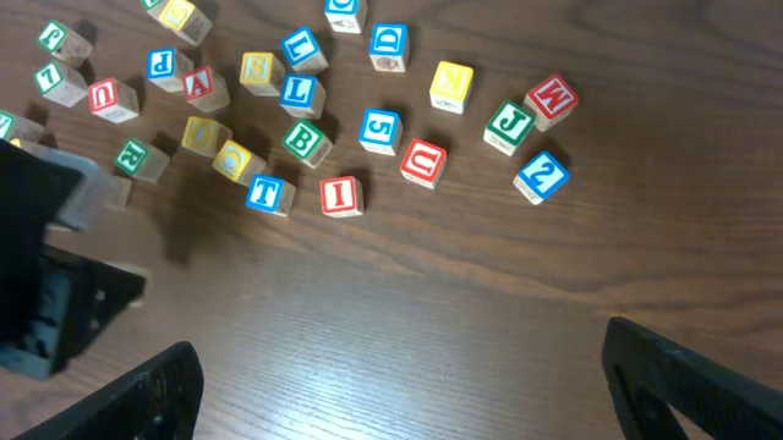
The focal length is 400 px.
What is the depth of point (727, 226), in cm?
31.5
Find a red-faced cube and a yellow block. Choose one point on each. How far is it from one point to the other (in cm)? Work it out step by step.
Red-faced cube: at (422, 166), depth ≈ 32.8 cm
Yellow block: at (453, 80), depth ≈ 33.3 cm
Offset across the image ≈ 7.8 cm
Depth offset = 33.3 - 32.8 = 0.5 cm
Distance = √(offset across the image² + depth offset²) = √(7.8² + 0.5²) = 7.8 cm
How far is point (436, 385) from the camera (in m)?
0.334
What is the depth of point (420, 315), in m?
0.343
